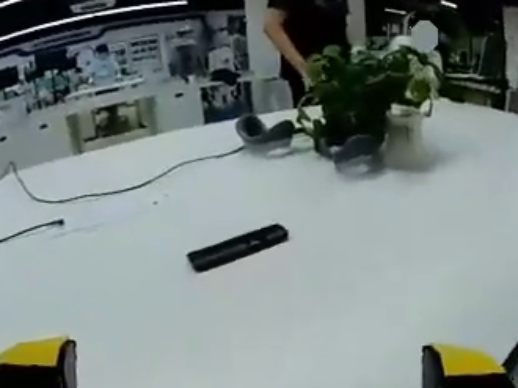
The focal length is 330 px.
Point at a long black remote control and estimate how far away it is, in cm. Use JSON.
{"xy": [237, 247], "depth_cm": 45.9}
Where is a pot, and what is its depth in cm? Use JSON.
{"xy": [361, 98], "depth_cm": 69.6}
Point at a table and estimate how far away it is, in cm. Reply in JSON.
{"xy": [250, 344], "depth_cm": 30.7}
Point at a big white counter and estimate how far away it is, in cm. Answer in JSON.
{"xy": [361, 296], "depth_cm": 35.4}
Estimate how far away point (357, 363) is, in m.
0.269
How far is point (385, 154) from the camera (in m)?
0.724
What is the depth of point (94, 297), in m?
0.383
